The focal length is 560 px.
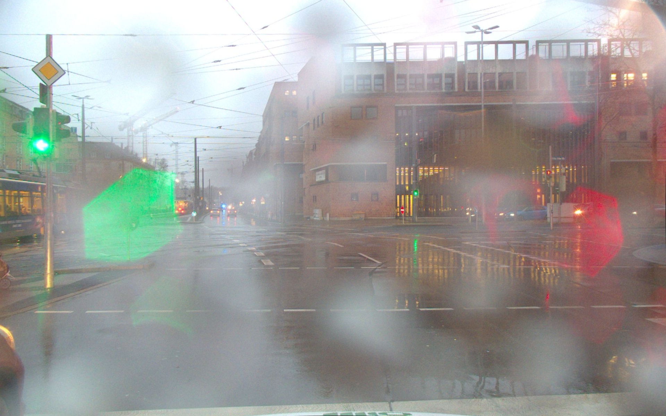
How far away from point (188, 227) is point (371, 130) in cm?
2407

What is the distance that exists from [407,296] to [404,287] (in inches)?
38.3

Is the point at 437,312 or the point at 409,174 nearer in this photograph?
the point at 437,312

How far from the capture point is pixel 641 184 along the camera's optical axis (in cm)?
6559

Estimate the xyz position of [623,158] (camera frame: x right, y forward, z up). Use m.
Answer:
(33.48, 65.67, 5.20)

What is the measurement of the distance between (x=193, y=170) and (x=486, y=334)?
32.6m

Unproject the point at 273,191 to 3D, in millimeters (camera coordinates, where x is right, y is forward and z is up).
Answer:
(-9182, 79444, 1775)

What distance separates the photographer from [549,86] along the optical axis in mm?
66185

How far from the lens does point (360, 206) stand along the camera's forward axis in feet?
220

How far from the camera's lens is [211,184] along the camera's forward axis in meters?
57.7

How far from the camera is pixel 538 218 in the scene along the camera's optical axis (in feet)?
149

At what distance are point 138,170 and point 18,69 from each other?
8.93 ft

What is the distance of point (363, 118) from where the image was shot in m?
67.0

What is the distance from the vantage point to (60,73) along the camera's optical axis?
10.6 metres

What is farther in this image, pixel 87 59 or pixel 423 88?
pixel 423 88

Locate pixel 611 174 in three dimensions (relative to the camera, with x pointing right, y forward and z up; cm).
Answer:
(3201, 6578, 339)

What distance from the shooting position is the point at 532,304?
8.98m

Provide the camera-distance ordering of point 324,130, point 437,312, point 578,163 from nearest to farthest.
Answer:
1. point 437,312
2. point 578,163
3. point 324,130

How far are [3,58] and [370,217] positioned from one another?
190 ft

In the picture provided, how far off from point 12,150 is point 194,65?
3721 mm

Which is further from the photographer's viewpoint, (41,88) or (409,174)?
(409,174)

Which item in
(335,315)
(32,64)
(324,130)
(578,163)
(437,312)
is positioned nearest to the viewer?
(335,315)

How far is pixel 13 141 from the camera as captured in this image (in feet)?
34.1
